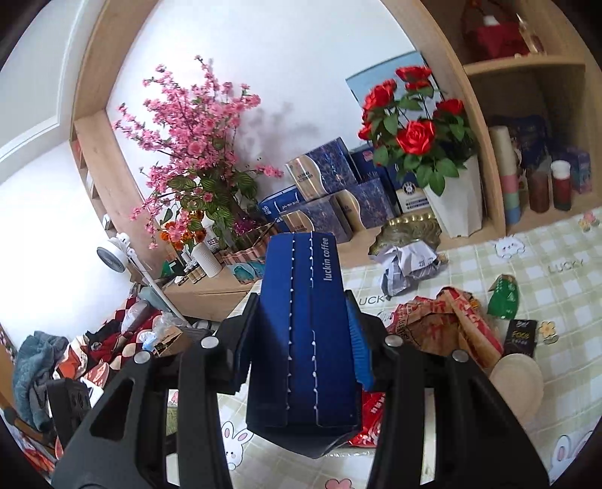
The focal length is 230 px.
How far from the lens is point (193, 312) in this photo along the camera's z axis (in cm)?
138.5

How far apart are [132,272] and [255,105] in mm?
1989

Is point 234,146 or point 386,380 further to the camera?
point 234,146

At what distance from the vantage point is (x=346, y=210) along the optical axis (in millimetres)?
788

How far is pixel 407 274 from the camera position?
1.264ft

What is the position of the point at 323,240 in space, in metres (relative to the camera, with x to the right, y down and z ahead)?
(0.014, 0.000, 0.149)

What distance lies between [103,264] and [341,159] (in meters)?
2.358

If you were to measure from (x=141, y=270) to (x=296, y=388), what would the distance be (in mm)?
1806

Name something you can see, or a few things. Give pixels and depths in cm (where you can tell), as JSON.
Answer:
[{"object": "crumpled paper ball", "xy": [406, 264], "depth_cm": 38.1}, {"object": "green wrapper", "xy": [503, 296]}, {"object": "round pale lid", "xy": [515, 379]}, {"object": "blue coffee box", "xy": [301, 338], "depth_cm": 9.5}, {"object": "small black packet", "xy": [521, 338]}]

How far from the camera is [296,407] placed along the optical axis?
0.069 metres

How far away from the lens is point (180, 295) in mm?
1338

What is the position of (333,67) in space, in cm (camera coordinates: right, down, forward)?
(11.4, -63.1, 66.2)

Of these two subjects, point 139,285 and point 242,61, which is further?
point 139,285

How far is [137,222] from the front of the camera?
162.8 centimetres

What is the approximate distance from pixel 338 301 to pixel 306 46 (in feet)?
3.057

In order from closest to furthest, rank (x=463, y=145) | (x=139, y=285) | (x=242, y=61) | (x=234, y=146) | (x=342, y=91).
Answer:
(x=463, y=145), (x=342, y=91), (x=242, y=61), (x=234, y=146), (x=139, y=285)

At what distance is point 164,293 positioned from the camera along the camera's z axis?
60.13 inches

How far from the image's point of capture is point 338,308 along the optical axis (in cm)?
10.8
